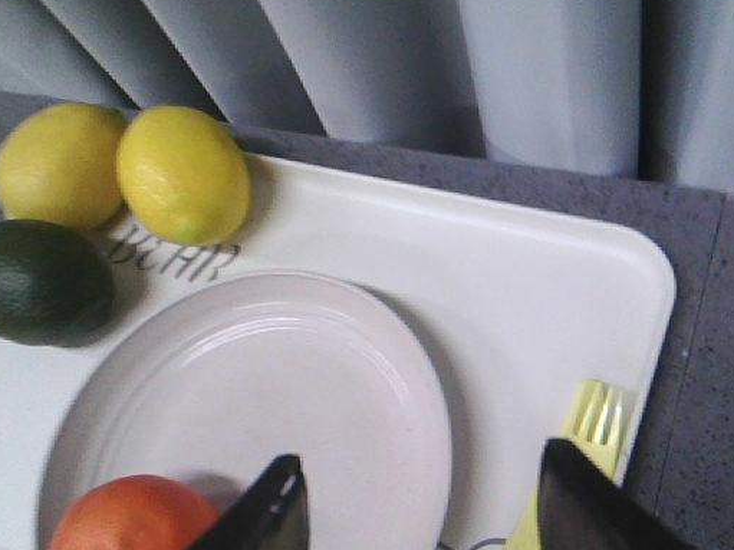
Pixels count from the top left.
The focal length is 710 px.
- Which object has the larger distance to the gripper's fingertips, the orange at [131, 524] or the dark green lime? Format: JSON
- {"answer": "dark green lime"}
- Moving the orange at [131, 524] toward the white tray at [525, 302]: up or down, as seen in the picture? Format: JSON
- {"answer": "up"}
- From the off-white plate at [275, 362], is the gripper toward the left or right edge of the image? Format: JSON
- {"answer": "right"}
